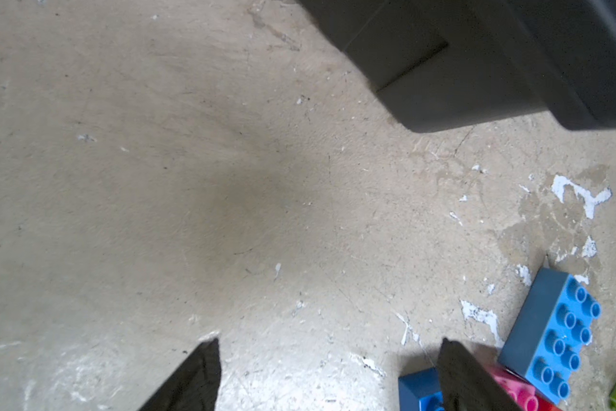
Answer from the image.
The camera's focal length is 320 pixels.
**Question:** So how far away from us is the blue brick located at (550,334) in this picture? [cm] Answer in a sentence.
**Answer:** The range from the camera to the blue brick located at (550,334) is 18.5 centimetres.

